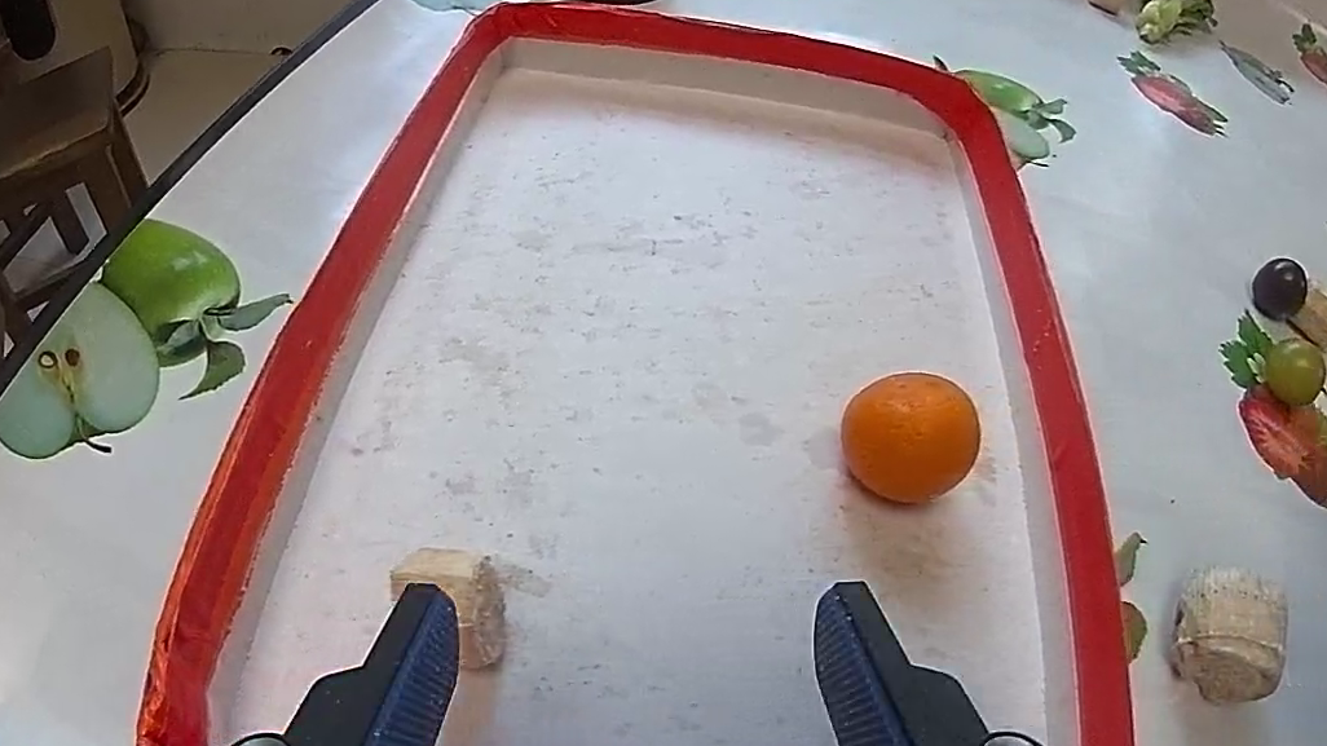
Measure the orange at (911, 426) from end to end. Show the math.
Physical span ≈ 3.4 cm
Endpoints: (911, 371), (911, 507)
Span in pixels = 507 - 371 = 136 px
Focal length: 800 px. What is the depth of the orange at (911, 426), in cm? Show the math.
Distance = focal length · physical span / span in pixels = 800 · 3.4 / 136 = 20.0 cm
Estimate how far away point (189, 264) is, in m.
0.222
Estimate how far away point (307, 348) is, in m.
0.191
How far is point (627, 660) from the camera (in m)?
0.172
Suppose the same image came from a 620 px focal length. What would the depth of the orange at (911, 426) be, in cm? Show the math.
Distance = focal length · physical span / span in pixels = 620 · 3.4 / 136 = 15.5 cm
